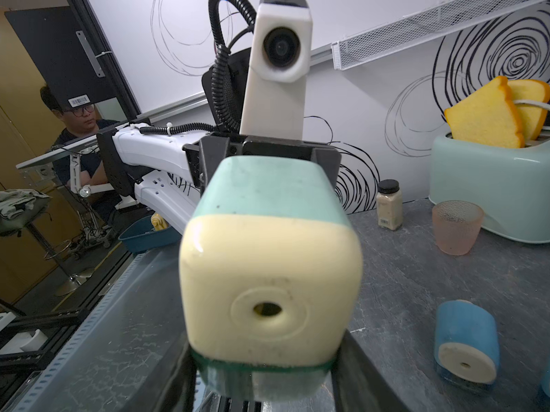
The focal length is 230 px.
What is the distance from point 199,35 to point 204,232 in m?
0.65

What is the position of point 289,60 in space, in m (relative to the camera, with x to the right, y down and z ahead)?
(0.008, -0.082, 0.140)

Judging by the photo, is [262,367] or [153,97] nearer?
[262,367]

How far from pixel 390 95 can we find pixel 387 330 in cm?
50.6

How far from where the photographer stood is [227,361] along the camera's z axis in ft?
0.24

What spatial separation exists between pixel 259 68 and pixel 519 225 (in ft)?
1.73

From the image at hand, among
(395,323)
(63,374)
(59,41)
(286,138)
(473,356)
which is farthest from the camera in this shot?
(59,41)

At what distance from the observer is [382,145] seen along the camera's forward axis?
2.136ft

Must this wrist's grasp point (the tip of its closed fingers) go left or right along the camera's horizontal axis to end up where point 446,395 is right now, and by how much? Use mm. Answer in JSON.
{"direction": "right", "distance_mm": 216}

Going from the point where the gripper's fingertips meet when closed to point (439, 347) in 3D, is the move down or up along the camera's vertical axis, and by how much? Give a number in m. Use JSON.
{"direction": "down", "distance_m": 0.104}

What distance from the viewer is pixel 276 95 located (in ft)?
0.51

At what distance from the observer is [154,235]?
0.76 meters

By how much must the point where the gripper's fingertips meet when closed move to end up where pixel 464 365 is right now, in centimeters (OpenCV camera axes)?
(21.7, 11.7, 17.6)

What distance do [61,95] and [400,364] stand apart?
99.0cm

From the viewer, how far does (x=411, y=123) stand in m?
0.62

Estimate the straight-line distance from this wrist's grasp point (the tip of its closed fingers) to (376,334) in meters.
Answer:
0.36

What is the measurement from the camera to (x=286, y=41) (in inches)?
5.29

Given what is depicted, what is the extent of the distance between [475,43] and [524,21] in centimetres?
8.8

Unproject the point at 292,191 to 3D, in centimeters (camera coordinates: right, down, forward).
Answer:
(0.5, -0.5, 7.5)

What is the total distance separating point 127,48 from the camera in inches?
22.24

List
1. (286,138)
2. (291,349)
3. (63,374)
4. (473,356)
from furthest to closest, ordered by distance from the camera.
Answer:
(63,374), (473,356), (286,138), (291,349)

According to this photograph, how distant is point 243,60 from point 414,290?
1.437 ft

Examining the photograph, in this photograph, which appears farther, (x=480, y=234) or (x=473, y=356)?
(x=480, y=234)

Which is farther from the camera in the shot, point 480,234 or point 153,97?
point 153,97

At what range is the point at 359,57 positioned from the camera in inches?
19.63

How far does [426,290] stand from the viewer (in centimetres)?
41.7

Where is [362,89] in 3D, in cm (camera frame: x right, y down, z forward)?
(21.9, -27.3, 59.1)
